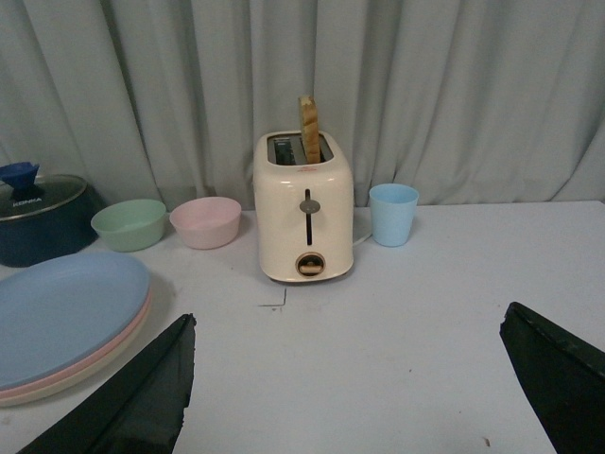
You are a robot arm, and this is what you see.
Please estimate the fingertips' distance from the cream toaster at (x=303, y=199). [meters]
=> 0.362
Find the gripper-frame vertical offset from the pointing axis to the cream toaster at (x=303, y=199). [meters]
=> down by 0.125
